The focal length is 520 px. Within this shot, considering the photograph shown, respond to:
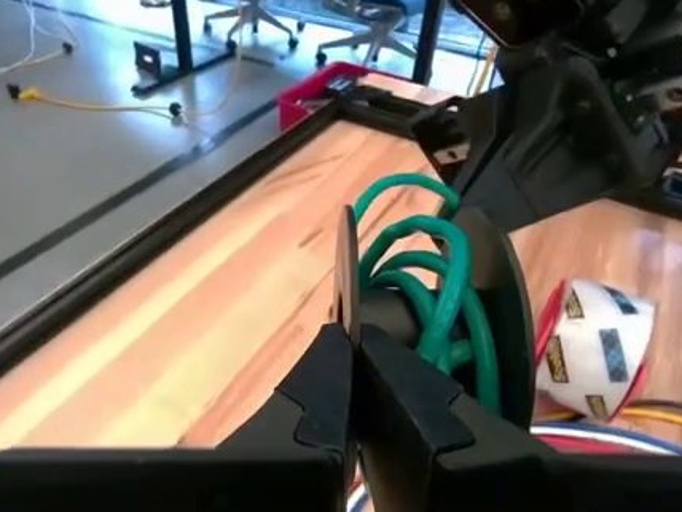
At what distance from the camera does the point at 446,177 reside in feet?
1.018

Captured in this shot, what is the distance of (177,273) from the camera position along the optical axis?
0.453 m

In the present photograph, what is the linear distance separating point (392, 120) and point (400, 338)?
614 millimetres

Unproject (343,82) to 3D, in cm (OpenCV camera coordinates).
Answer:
(0.3, -88.9, 266.2)

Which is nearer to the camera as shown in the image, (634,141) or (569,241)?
(634,141)

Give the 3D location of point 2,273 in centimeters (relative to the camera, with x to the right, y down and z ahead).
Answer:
(-112.2, 5.8, 160.4)

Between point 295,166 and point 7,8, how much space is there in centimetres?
449.4

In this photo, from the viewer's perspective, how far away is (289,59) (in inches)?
132.99

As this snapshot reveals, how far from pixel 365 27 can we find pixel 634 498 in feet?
11.986

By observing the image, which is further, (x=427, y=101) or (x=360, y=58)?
(x=360, y=58)

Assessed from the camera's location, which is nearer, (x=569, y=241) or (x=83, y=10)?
(x=569, y=241)

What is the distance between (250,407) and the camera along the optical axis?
1.169 feet

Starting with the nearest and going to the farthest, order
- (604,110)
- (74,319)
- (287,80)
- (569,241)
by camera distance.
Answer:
(604,110)
(74,319)
(569,241)
(287,80)

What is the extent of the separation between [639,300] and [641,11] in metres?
0.186

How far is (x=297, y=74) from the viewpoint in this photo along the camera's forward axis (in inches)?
125.55

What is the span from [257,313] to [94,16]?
4.182 m

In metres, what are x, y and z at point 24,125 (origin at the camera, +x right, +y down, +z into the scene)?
(-1.567, -0.648, 2.415)

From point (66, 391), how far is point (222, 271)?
0.164 m

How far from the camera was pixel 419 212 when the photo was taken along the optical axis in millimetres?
561

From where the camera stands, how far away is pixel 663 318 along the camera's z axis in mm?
467

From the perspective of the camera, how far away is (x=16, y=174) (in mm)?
2073

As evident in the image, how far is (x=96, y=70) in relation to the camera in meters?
2.989

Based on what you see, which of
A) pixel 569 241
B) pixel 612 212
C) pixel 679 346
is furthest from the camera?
pixel 612 212
